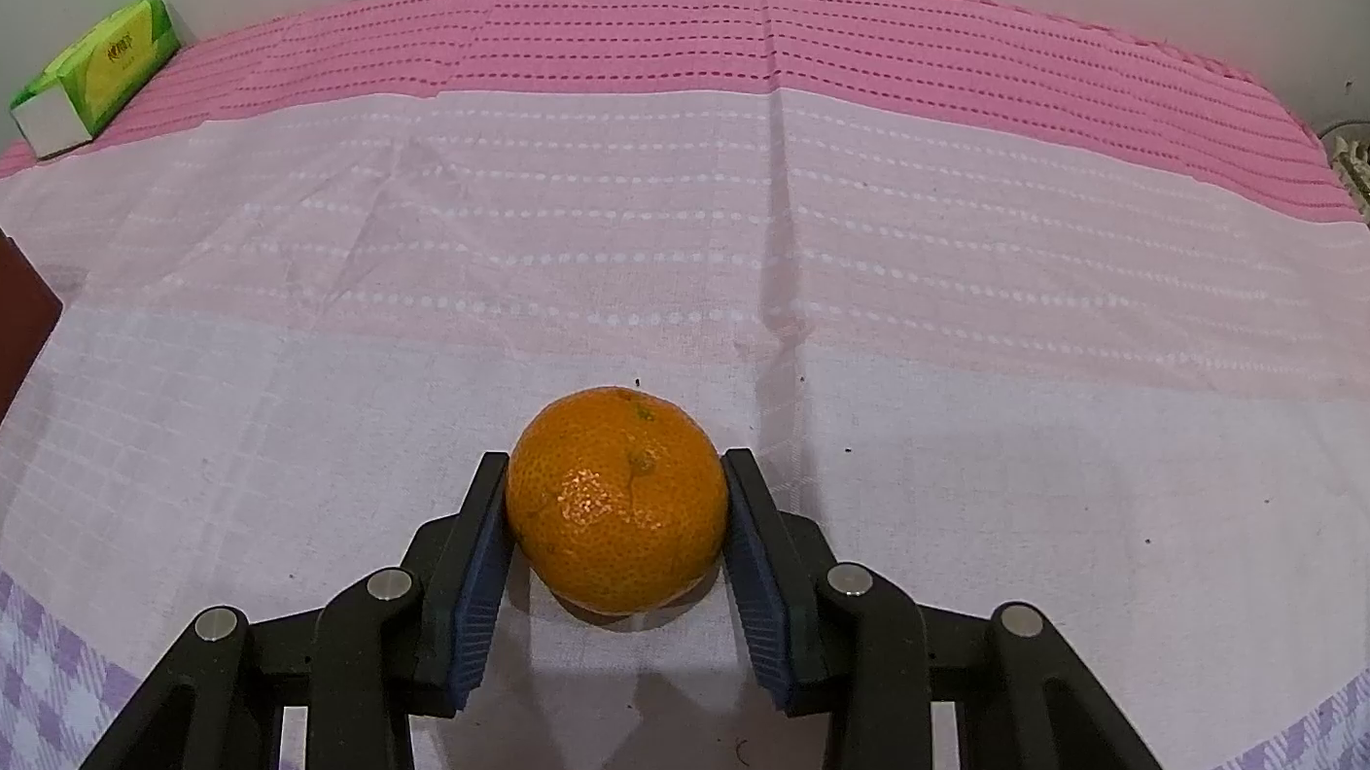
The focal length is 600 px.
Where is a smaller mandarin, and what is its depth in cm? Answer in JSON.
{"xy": [614, 488], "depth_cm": 9.3}
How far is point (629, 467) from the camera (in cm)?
9.5
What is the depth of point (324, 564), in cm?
11.7
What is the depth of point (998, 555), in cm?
10.4
